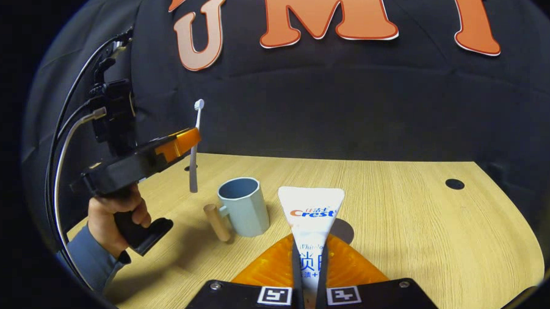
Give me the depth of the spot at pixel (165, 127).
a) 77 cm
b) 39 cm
a) 77 cm

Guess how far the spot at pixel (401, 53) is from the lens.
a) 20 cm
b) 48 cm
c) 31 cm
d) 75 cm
c) 31 cm

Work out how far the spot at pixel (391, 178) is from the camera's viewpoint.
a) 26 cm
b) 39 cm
b) 39 cm

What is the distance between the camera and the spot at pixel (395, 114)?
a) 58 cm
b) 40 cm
b) 40 cm

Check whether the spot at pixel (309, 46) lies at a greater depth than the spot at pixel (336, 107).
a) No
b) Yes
a) No

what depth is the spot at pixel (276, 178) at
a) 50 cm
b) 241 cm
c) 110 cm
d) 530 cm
a) 50 cm

